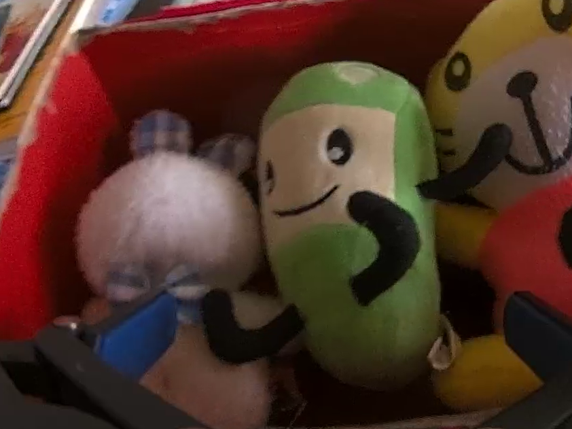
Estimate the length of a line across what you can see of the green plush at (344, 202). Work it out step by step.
Physical span ~ 11.7 cm
Opposite edges: (314, 358), (371, 64)
Span in pixels = sqrt((371 - 314)**2 + (358 - 64)**2) = 299 px
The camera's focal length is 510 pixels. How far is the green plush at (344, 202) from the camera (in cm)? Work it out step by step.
Depth = focal length * physical span / span in pixels = 510 * 11.7 / 299 = 20.0 cm
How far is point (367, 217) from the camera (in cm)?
15.6
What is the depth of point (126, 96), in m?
0.265
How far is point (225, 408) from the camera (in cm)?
16.2
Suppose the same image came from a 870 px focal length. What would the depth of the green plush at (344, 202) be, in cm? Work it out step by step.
Depth = focal length * physical span / span in pixels = 870 * 11.7 / 299 = 34.0 cm
